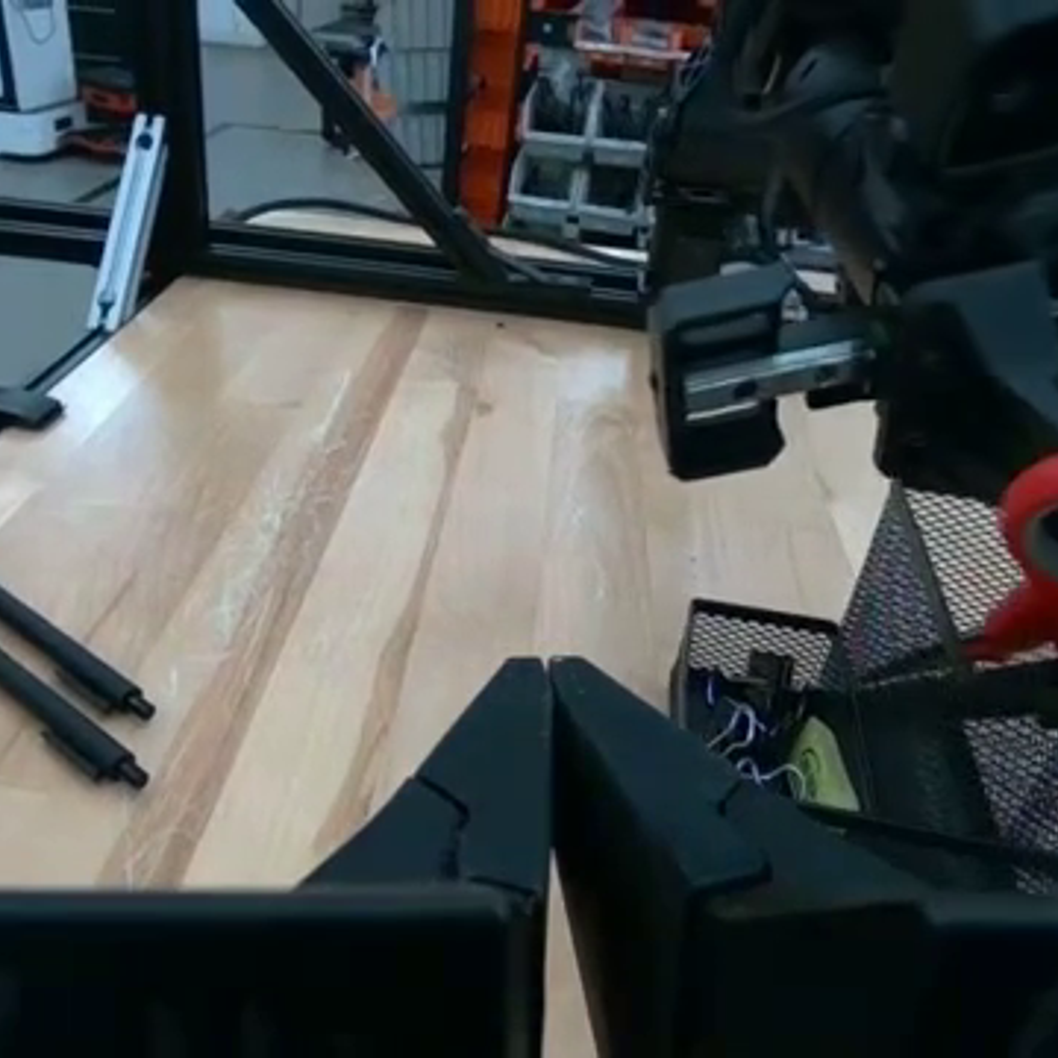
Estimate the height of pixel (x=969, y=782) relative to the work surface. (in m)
Relative to the work surface, the height of pixel (x=969, y=782) is 0.047 m.
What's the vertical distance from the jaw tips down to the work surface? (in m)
The fingertips are 0.165 m off the work surface.
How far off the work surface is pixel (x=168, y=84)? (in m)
Pixel (x=168, y=84) is 0.126 m above the work surface.
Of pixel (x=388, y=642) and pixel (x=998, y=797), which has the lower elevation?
Of pixel (x=388, y=642) and pixel (x=998, y=797), pixel (x=388, y=642) is lower.
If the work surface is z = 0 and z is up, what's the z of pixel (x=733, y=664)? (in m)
Pixel (x=733, y=664) is 0.016 m above the work surface.
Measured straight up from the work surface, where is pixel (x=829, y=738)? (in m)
Relative to the work surface, the height of pixel (x=829, y=738) is 0.023 m.
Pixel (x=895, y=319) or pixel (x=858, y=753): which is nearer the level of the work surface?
The one that's lower is pixel (x=858, y=753).
